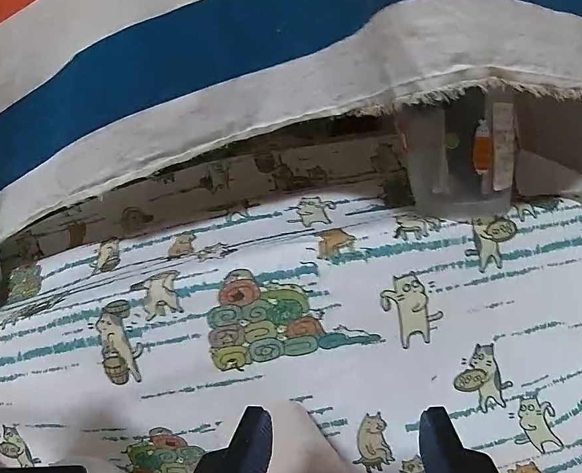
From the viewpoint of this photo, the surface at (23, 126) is 28 centimetres away.
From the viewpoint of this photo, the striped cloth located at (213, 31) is 25 centimetres away.
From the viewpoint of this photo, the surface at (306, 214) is 33 centimetres away.
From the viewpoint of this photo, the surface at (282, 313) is 25 centimetres away.
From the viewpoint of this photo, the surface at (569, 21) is 18 centimetres away.
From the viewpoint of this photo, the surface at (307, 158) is 40 centimetres away.
